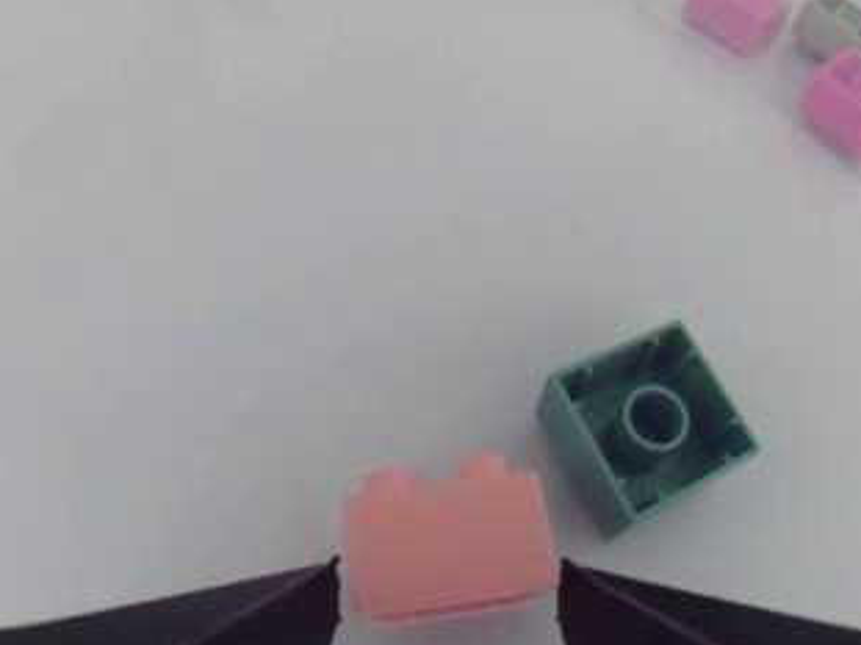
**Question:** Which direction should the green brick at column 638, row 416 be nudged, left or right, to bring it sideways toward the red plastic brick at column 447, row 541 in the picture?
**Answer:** left

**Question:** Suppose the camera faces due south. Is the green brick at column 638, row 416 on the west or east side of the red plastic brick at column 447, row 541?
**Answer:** west

